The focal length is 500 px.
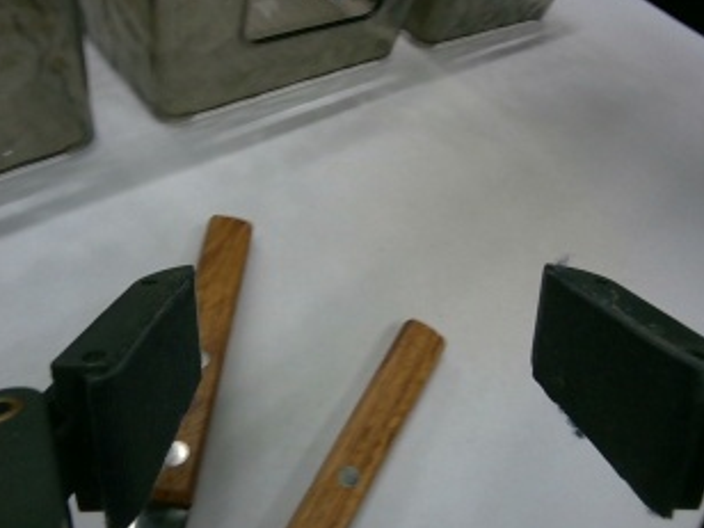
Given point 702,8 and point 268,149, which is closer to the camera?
point 268,149

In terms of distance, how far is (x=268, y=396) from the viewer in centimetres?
15.5

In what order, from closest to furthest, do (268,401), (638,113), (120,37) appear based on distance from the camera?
1. (268,401)
2. (120,37)
3. (638,113)

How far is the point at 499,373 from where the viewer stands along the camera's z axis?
0.185 meters

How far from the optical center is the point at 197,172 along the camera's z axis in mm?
198

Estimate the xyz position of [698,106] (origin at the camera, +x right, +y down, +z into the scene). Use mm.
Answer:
(255, -116, 375)

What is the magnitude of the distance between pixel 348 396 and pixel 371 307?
0.037 m

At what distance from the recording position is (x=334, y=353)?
170 mm

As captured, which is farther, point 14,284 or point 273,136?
point 273,136

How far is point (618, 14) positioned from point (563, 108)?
0.200m

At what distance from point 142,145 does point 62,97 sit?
37 mm

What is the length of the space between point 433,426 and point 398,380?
2.0cm

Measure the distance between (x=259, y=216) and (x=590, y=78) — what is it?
0.913 feet

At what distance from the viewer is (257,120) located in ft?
0.744

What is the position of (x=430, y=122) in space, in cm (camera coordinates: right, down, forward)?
(4.2, -7.5, 26.5)

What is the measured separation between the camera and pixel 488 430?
170 millimetres

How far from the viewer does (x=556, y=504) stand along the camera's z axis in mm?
162

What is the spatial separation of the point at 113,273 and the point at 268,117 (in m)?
0.106

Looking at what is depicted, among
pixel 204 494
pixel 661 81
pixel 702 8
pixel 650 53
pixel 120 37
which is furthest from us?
pixel 702 8

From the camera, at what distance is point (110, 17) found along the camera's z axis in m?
0.194

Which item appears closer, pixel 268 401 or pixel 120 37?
pixel 268 401

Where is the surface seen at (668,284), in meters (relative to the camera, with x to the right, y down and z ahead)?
(0.151, 0.010, 0.244)

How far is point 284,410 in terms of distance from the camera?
0.154m
